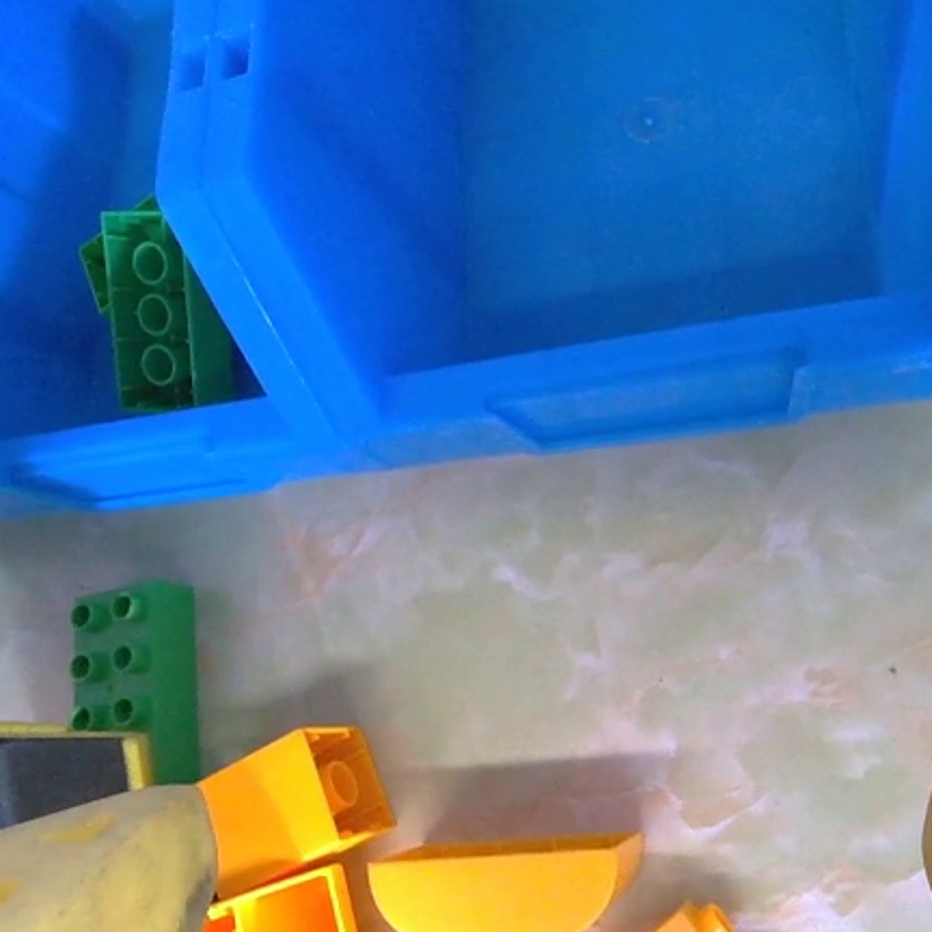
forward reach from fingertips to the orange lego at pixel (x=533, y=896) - 0.068 m
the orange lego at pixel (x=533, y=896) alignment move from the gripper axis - left 0.006 m, down 0.095 m
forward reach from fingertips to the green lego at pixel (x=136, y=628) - 0.148 m
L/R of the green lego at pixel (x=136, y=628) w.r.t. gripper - left
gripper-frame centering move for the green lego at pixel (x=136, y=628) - left 0.131 m, down 0.076 m
